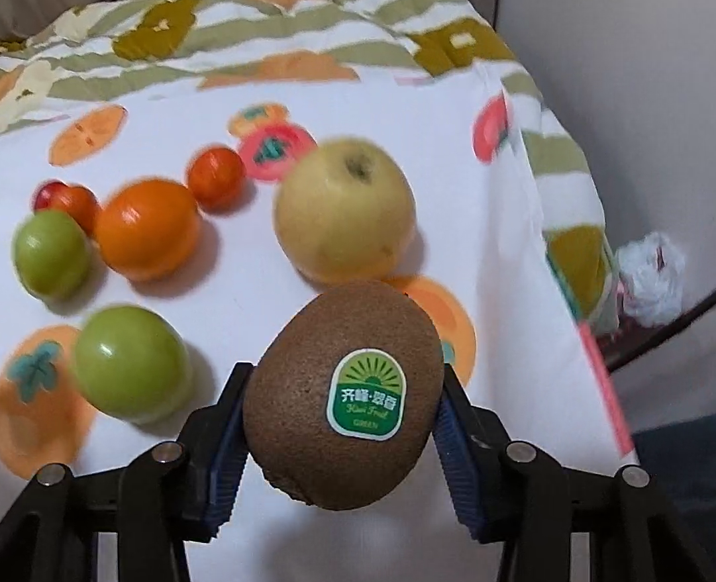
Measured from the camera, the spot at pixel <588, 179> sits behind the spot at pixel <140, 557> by 42 centimetres.
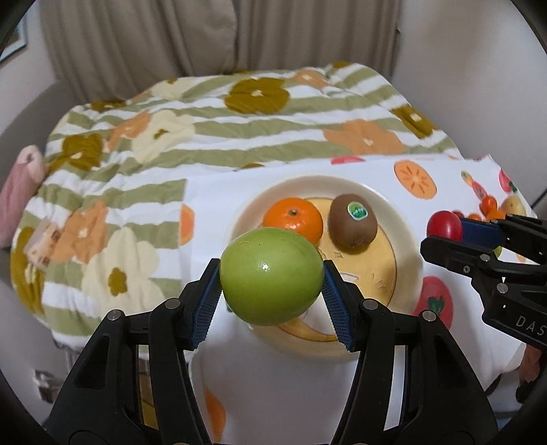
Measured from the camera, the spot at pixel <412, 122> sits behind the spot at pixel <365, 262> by 49 centimetres.
